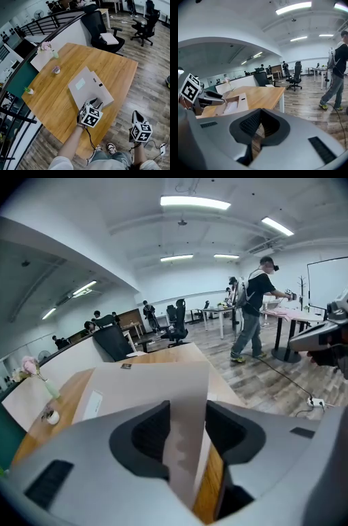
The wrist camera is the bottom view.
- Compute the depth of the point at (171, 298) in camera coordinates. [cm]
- 475.3 cm.
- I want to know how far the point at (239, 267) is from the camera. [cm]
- 406.9 cm.
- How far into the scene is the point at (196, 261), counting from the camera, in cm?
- 400.8 cm.
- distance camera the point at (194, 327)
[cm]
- 439.1 cm.
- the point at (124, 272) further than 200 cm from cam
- Yep.
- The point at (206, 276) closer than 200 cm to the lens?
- Nope.
